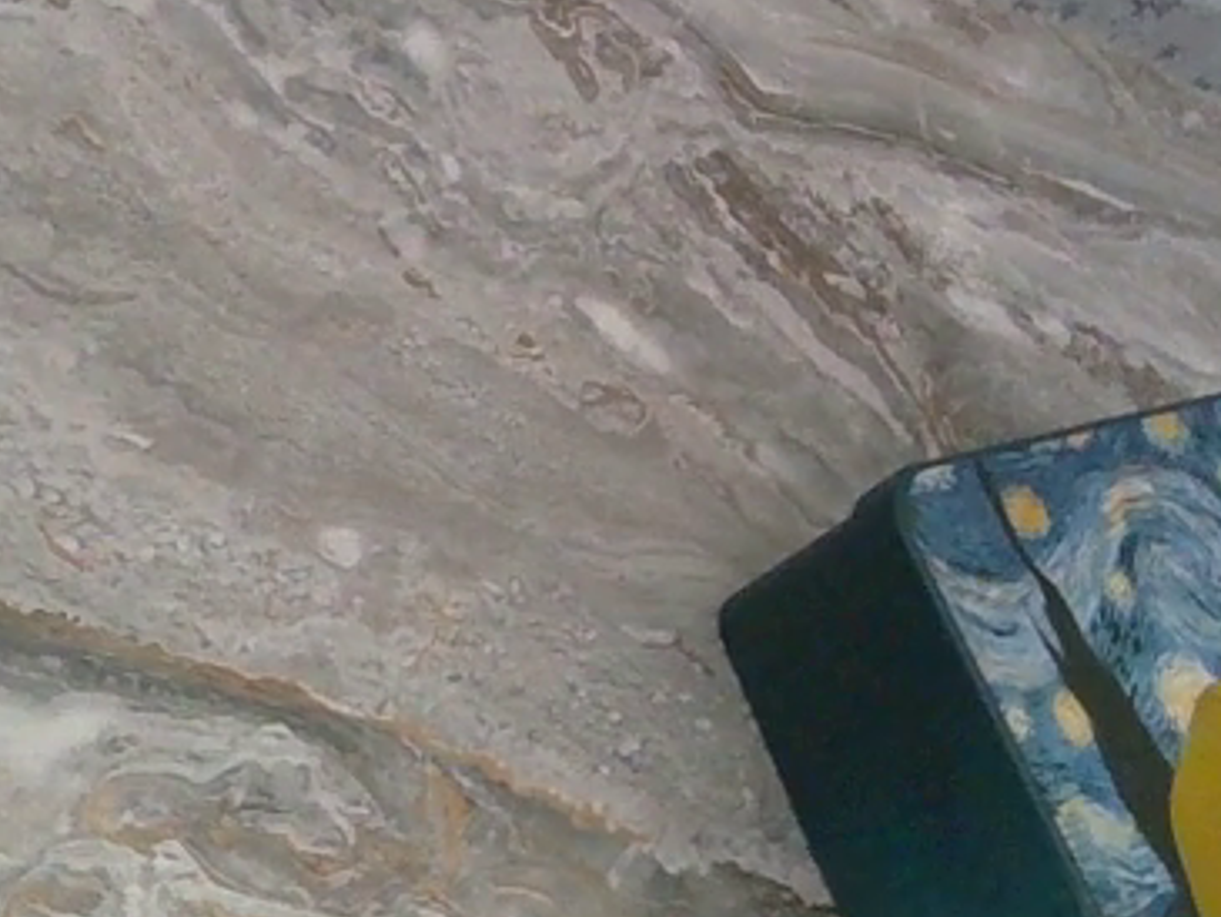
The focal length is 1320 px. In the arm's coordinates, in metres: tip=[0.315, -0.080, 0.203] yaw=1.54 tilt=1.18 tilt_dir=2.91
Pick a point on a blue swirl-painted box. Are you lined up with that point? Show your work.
Blue swirl-painted box: at (998, 701)
Where the gripper would land if lowered straight down: below the picture
Offset right in the picture ≈ 0.159 m
Offset up in the picture ≈ 0.069 m
Picture right, in the arm's axes = (cos(yaw), sin(yaw)) = (cos(1.54), sin(1.54)) = (0.031, 1.000)
Picture up, in the arm's axes = (-sin(yaw), cos(yaw)) = (-1.000, 0.031)
Move = offset right × picture right + offset up × picture up = 0.159 × (0.031, 1.000) + 0.069 × (-1.000, 0.031) = (-0.064, 0.161) m
Target = tip + move = (0.315, -0.080) + (-0.064, 0.161) = (0.251, 0.081) m
Length of the move = √((-0.064)² + 0.161²) = 0.173 m
Lined up (within 0.02 m)? 0.173 ≥ 0.02, so no
